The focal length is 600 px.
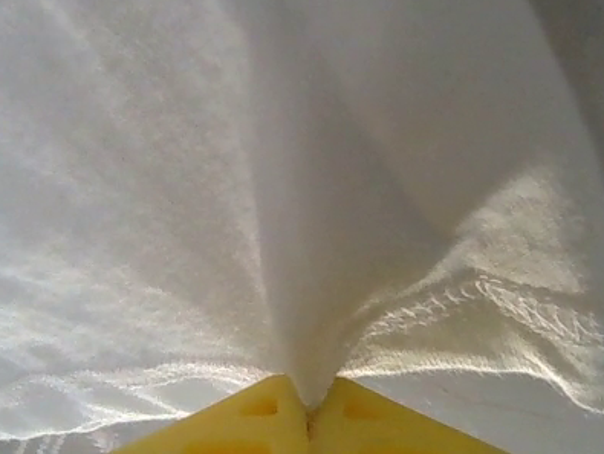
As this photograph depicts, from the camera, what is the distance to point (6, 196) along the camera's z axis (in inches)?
3.63

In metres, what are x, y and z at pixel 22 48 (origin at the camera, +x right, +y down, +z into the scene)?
(-0.033, -0.021, 0.070)

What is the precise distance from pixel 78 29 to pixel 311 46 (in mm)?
27

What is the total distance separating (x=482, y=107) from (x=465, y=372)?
51mm

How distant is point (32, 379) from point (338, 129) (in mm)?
110

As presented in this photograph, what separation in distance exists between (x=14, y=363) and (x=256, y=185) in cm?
9.1

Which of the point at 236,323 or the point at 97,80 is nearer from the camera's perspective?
the point at 97,80

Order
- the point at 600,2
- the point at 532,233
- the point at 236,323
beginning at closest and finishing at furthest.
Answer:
1. the point at 600,2
2. the point at 532,233
3. the point at 236,323

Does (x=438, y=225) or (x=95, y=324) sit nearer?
(x=438, y=225)

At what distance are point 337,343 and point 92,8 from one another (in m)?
0.060

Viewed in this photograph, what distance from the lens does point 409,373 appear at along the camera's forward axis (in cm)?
10.2

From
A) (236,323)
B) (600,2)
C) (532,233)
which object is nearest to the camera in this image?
(600,2)

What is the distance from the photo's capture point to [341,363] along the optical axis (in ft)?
0.323

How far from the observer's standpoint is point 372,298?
8.9 cm

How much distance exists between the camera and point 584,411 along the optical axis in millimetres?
97

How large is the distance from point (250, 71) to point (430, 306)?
4.3 cm

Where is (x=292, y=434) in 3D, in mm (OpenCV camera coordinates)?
(-1, 25, 73)

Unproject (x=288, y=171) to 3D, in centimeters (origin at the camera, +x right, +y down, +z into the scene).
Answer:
(-0.2, -0.7, 7.5)

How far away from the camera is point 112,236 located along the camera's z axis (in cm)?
9.5

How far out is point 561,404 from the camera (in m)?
0.097

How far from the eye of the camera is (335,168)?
73mm

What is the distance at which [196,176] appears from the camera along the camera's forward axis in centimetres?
7.8

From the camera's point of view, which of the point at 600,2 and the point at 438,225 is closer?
the point at 600,2
